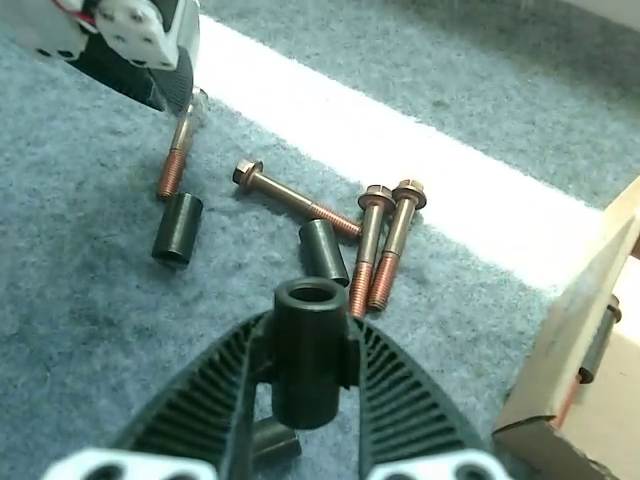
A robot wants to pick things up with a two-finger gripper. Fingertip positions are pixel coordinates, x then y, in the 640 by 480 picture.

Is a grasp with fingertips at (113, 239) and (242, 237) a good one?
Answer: Yes

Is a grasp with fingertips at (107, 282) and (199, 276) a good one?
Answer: No

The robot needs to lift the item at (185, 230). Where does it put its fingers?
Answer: [[141, 230], [220, 237]]

